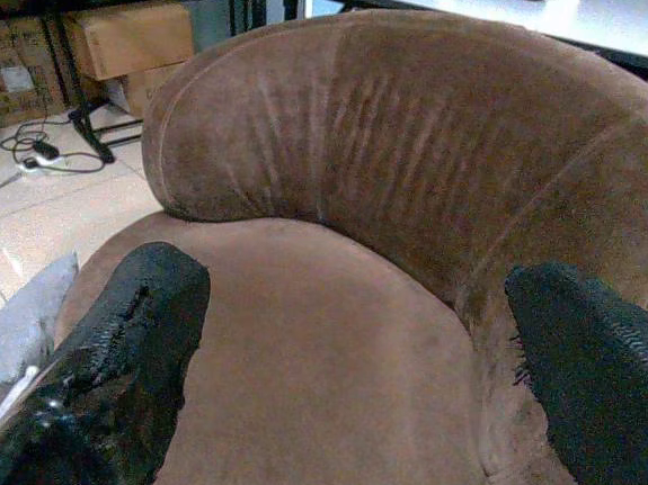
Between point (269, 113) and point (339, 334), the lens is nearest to point (339, 334).
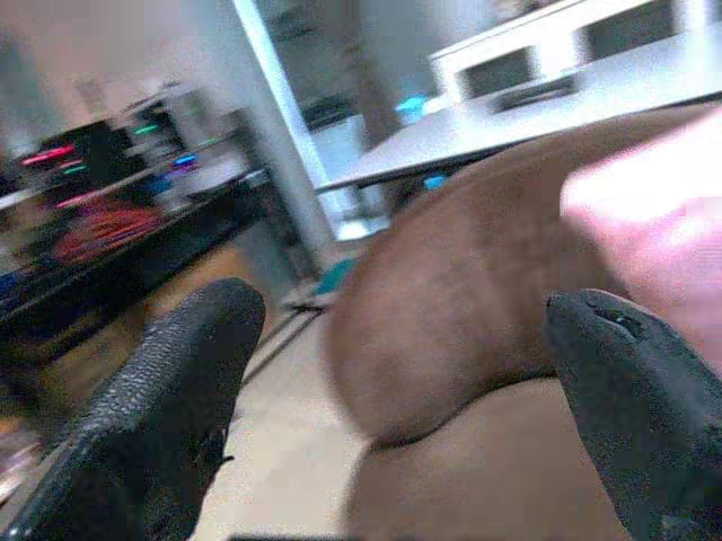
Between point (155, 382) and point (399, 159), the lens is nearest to point (155, 382).
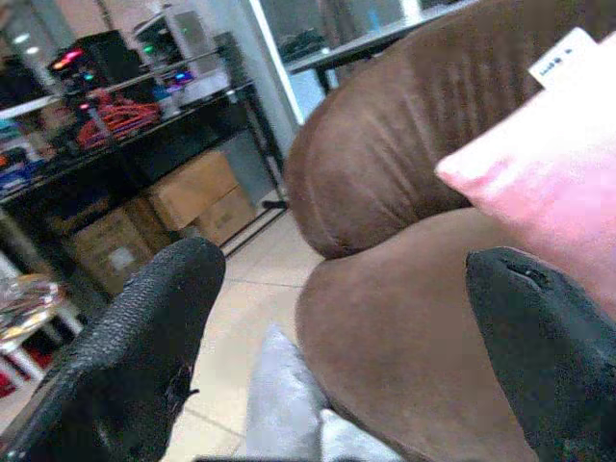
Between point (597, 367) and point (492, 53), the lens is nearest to point (597, 367).
